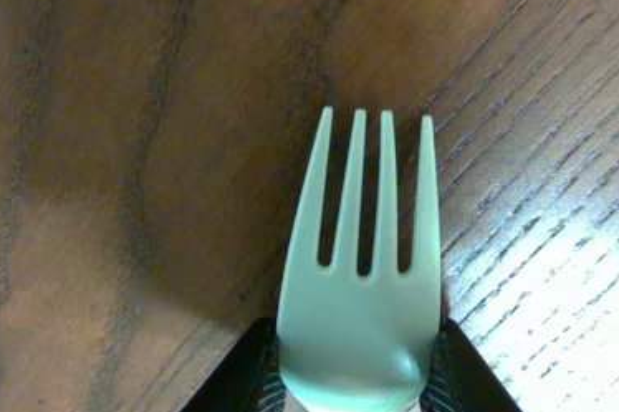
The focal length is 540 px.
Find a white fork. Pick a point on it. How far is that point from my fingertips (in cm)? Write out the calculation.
Where the fingertips would meet: pixel (349, 360), depth ~ 9.5 cm
White fork: pixel (358, 323), depth ~ 8.3 cm
Forward = object depth - fingertip depth = 8.3 - 9.5 = -1.2 cm
Right of the fingertips ~ 0.1 cm
Down from the fingertips ~ -1.0 cm
Total distance = sqrt(forward**2 + right**2 + down**2) = sqrt((-1.2)**2 + 0.1**2 + (-1.0)**2) = 1.6 cm
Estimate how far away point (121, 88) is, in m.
0.086
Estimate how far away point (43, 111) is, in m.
0.088
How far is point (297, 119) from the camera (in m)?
0.086
